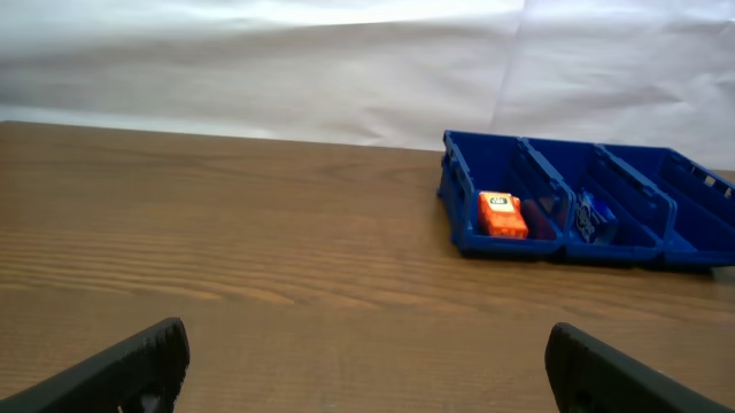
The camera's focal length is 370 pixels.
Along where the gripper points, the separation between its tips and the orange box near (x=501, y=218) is 26.9 cm.
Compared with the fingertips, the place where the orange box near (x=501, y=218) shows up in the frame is higher.
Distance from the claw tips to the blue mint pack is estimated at 39.0 cm.
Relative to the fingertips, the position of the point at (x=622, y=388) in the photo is lower.
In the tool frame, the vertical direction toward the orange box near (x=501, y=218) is down.
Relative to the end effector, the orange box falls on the right.
